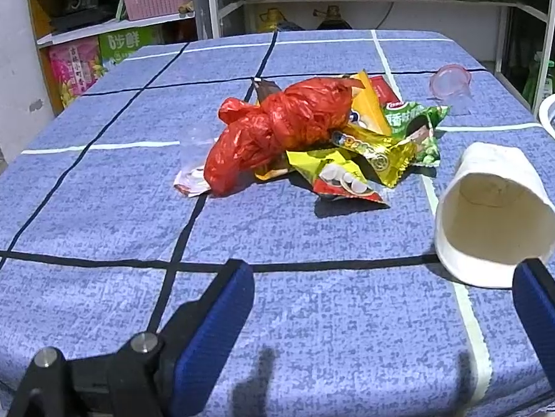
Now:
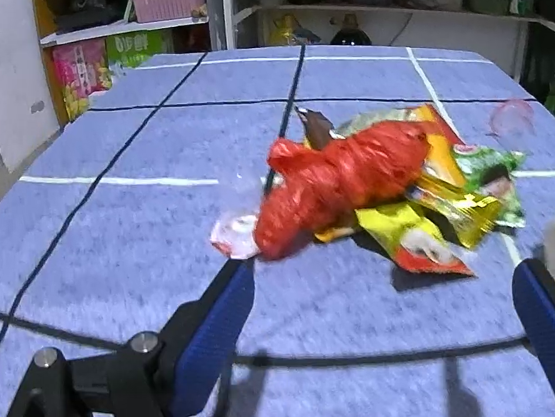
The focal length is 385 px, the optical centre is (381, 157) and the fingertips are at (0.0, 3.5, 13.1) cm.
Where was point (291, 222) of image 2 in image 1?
[231, 160]
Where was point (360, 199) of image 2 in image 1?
[288, 141]
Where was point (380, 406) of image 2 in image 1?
[285, 303]
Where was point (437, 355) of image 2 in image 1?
[341, 266]
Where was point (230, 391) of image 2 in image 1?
[171, 291]
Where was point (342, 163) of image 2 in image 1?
[272, 112]
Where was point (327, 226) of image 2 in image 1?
[265, 168]
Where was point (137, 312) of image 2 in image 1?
[109, 238]
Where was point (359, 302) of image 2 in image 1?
[283, 225]
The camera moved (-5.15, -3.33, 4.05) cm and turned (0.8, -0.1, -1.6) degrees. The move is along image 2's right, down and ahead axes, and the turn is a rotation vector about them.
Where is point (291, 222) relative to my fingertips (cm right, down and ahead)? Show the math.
Same point in image 1: (231, 160)
Lens distortion: small
Corrected for the turn = (231, 160) rotated by (-0.8, 0.1, 1.6) degrees = (232, 161)
Shift in y = 161 - 222 = -61 px
Pixels from centre = 161 - 157 = 4 px
Depth = (focal length · move down - pixels from centre · move ahead) / shift = (385 · (-3.33) - 4 · 4.05) / (-61) = (-1282.05 - 16.2) / (-61) = -1298.25 / (-61) = 21.3 cm
Right of the camera ≈ -5.1 cm
Down from the camera ≈ 3.7 cm
From the fingertips = (right, down, depth) - fingertips = (-5.1, 3.7, 21.3) - (0.0, 3.5, 13.1) = (-5.1, 0.2, 8.2) cm
Would the fingertips close on that exact spot? no
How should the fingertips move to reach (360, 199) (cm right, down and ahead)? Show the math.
Same point in image 1: (288, 141)
Lens distortion: small
Corrected for the turn = (288, 141) rotated by (-0.8, 0.1, 1.6) degrees = (289, 144)
Shift in x = 289 - 360 = -71 px
Pixels from centre = 289 - 381 = -92 px
Depth = (focal length · move right - pixels from centre · move ahead) / shift = (385 · (-5.15) - (-92) · 4.05) / (-71) = (-1982.75 - (-372.6)) / (-71) = -1610.15 / (-71) = 22.7 cm
Right of the camera = (x - centre x) · depth / focal length = (360 - 381) · 22.7 / 385 = -1.2 cm
Down from the camera = (y - centre y) · depth / focal length = (199 - 157) · 22.7 / 385 = 2.5 cm
From the fingertips = (right, down, depth) - fingertips = (-1.2, 2.5, 22.7) - (0.0, 3.5, 13.1) = (-1.2, -1.0, 9.6) cm
Would the fingertips close on that exact spot? no
